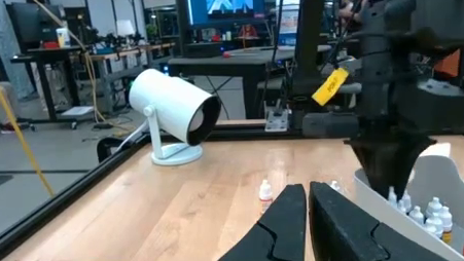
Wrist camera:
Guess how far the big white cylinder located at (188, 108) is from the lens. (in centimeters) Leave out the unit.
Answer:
58.1
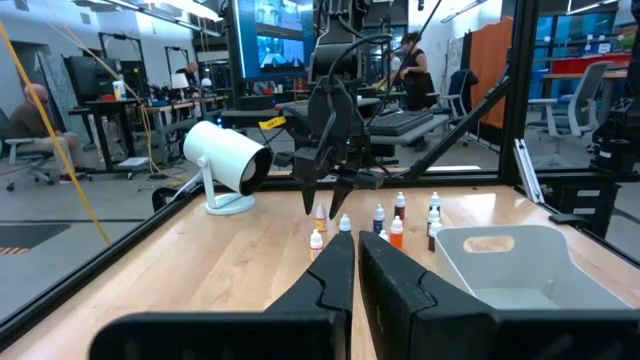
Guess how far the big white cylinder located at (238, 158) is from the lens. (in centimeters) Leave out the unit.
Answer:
58.3
